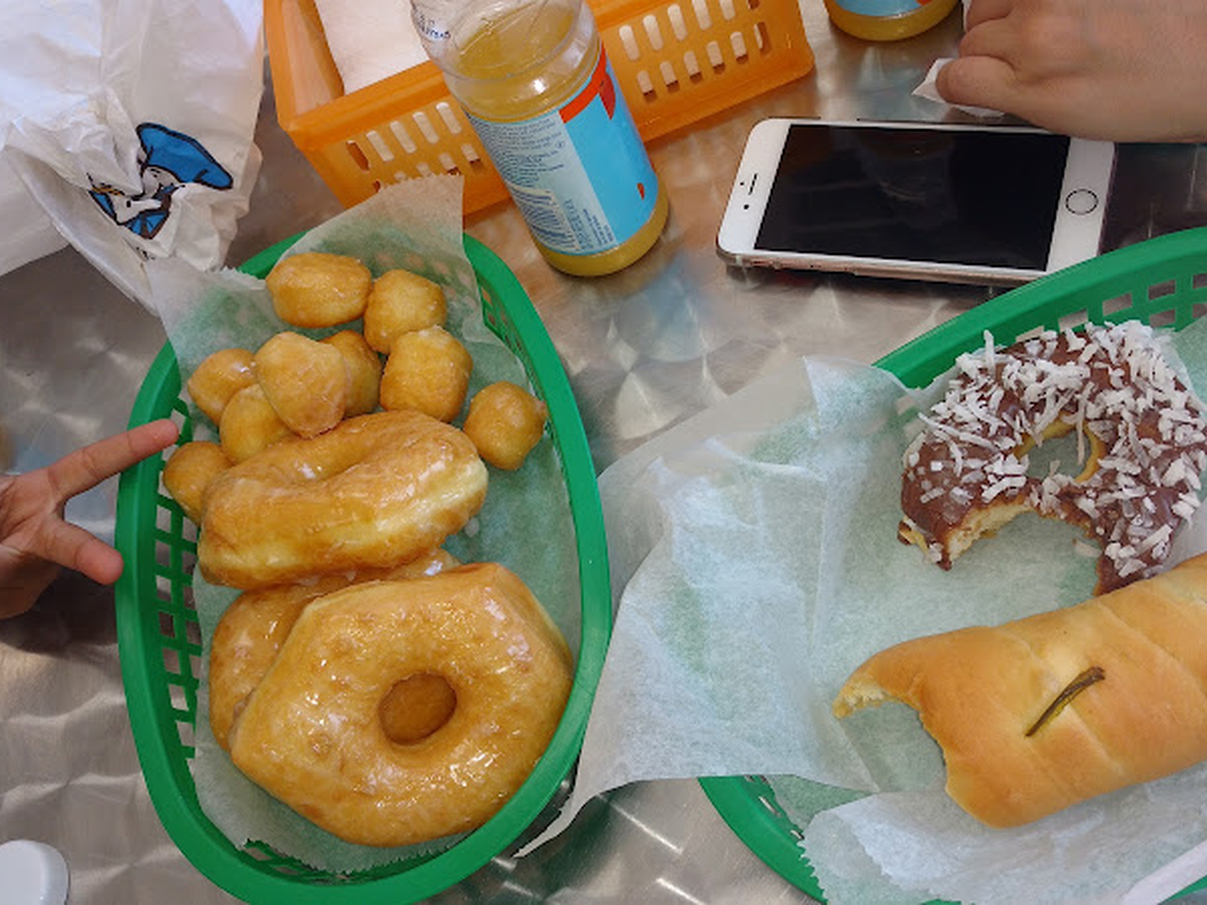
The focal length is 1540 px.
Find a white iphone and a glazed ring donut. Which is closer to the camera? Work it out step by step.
White iphone: pixel (916, 200), depth ≈ 54.4 cm
Glazed ring donut: pixel (423, 672), depth ≈ 48.8 cm
Depths: 48.8 < 54.4
Closer: glazed ring donut
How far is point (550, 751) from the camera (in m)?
0.461
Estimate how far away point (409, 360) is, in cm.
53.8
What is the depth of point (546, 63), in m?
0.487
